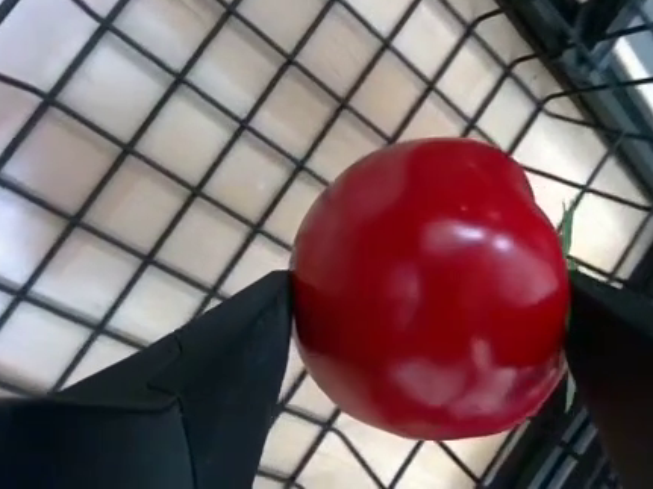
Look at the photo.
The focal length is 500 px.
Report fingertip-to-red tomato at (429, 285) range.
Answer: 0.023 meters
